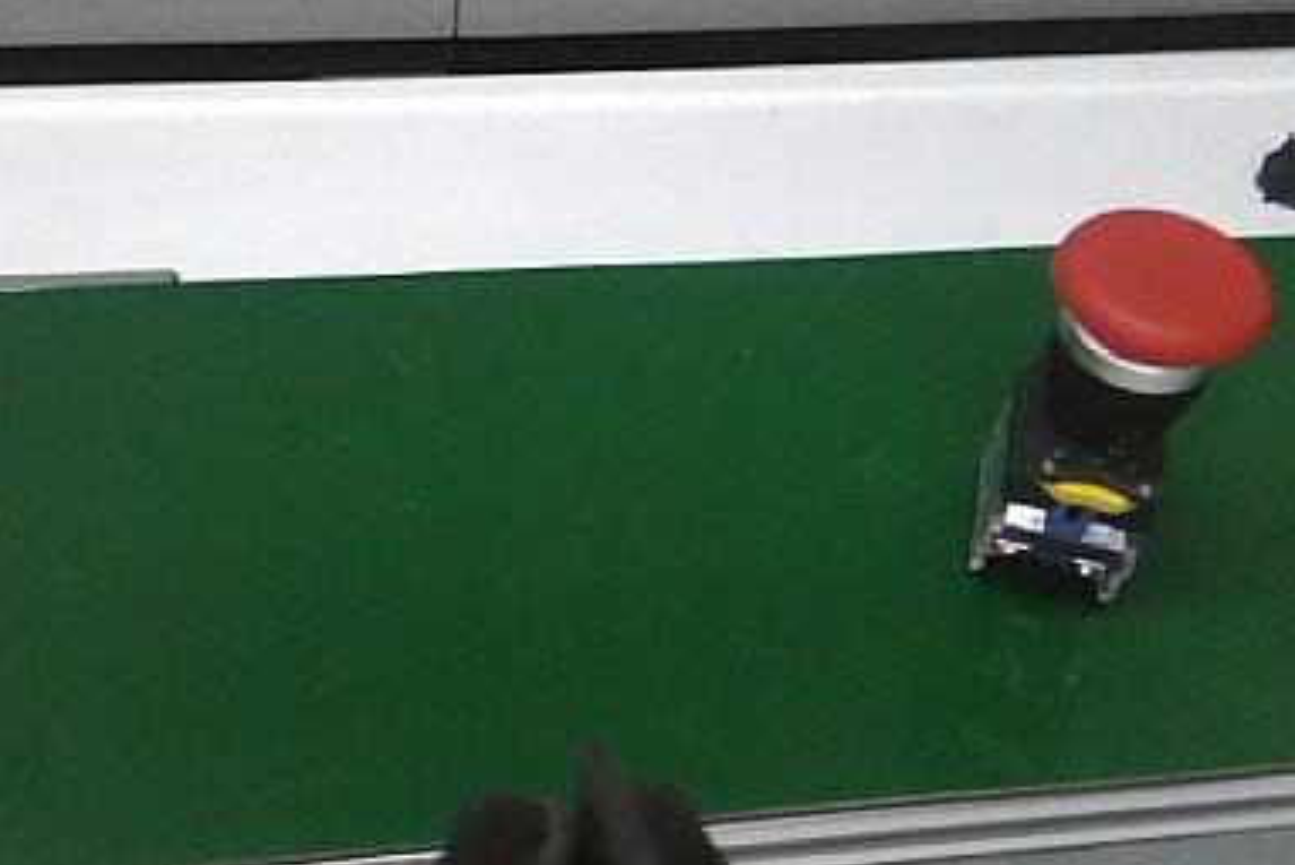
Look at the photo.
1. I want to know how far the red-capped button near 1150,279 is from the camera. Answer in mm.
302 millimetres.
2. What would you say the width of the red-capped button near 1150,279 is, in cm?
3.7 centimetres.
